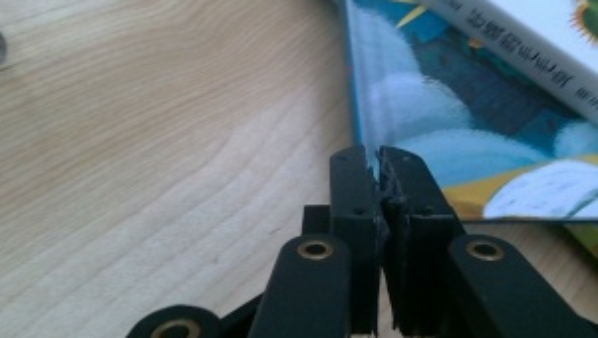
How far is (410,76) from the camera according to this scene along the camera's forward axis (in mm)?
134

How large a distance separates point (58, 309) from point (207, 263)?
0.133 feet

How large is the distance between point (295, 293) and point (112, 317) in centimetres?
8.0

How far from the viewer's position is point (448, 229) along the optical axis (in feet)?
0.248

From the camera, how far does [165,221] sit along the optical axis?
0.440 feet

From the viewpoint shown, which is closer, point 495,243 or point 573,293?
point 495,243

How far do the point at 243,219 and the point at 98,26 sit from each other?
89 mm

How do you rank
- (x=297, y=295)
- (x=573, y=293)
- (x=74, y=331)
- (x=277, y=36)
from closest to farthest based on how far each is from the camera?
1. (x=297, y=295)
2. (x=74, y=331)
3. (x=573, y=293)
4. (x=277, y=36)

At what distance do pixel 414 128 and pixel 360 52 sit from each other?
3.0 cm

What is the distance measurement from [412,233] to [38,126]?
12.3 cm

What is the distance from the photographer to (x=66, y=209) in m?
0.132

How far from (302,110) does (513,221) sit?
8.0cm

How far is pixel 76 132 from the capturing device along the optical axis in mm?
142

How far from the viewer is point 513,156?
0.418 feet

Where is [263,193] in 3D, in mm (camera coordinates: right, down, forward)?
(-11, 8, 142)

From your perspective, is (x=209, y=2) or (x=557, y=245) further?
(x=209, y=2)

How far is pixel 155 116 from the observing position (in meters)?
0.148

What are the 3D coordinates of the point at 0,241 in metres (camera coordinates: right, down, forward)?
(-0.083, 0.020, 0.126)

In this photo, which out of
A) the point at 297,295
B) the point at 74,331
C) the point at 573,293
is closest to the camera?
the point at 297,295

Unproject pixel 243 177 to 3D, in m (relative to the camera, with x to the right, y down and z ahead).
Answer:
(-0.018, 0.003, 0.143)

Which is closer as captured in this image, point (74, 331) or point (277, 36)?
point (74, 331)

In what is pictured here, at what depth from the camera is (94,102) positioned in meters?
0.147

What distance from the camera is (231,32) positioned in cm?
16.7
